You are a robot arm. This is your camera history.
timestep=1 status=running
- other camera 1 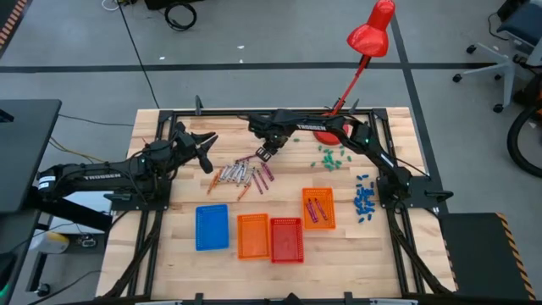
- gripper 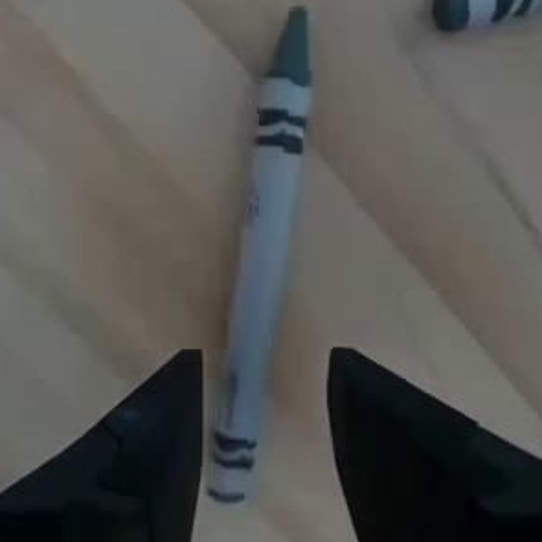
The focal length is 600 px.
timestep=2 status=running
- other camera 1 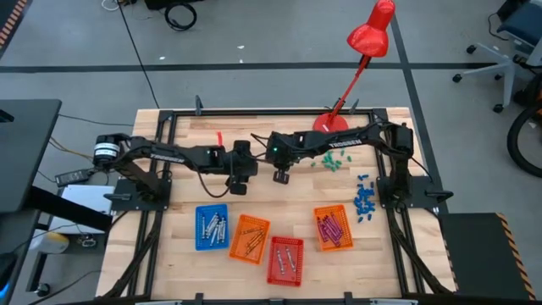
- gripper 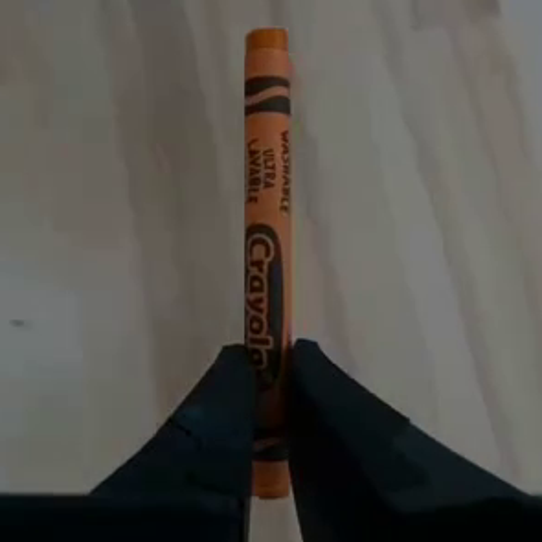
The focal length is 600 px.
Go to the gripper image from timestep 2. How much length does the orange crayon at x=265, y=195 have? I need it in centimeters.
8.0
